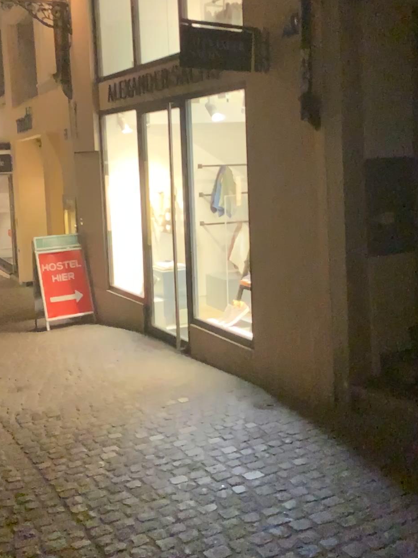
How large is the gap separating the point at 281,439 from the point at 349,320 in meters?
0.90

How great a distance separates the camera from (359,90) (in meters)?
4.62

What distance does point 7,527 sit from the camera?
3669 millimetres

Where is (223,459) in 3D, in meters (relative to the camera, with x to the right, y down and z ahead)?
(0.09, 1.05, 4.34)

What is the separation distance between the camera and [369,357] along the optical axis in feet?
16.1

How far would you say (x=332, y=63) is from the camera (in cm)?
460

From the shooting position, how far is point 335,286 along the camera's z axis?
487 centimetres

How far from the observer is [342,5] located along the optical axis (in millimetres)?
4473

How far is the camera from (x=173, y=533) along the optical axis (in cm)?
347

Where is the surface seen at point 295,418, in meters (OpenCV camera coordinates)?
(0.58, 0.94, 4.94)

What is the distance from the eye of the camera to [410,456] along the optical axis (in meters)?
4.08

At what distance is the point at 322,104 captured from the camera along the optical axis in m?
4.70

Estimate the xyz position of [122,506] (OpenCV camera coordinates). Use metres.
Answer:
(-0.44, 1.15, 3.81)
